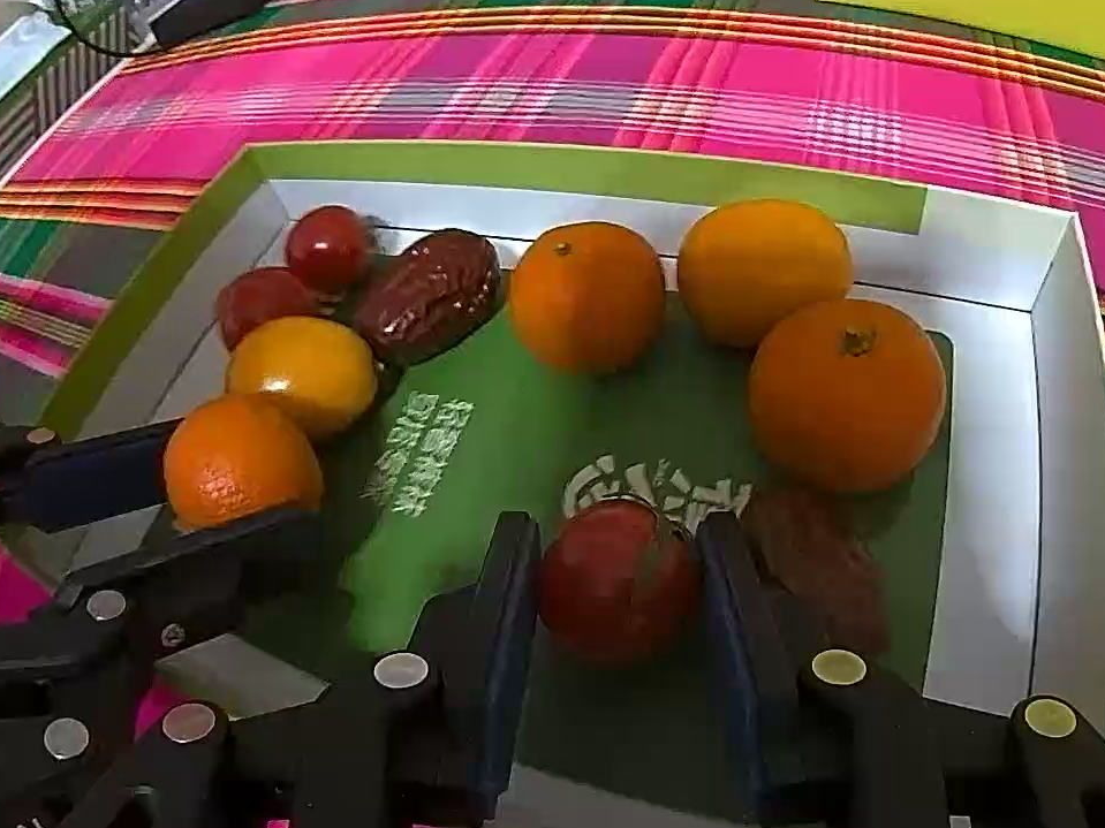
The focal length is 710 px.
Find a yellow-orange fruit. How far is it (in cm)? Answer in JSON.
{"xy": [304, 373], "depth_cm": 15.2}
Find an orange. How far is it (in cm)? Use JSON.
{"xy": [241, 462], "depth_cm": 13.0}
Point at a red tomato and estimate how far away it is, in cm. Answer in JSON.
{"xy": [621, 580], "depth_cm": 10.6}
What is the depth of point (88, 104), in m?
0.376
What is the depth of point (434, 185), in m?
0.196
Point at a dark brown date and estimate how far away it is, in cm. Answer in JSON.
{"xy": [817, 575], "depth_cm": 11.4}
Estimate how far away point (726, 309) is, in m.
0.155
